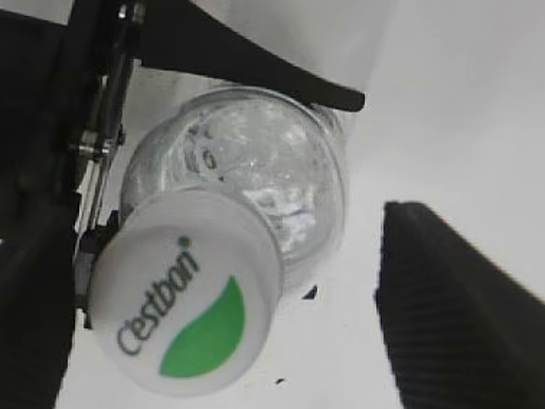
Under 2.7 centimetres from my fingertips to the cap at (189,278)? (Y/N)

Y

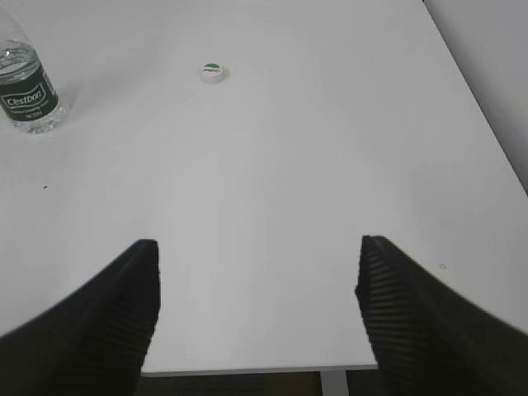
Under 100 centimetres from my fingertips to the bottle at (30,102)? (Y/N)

Y

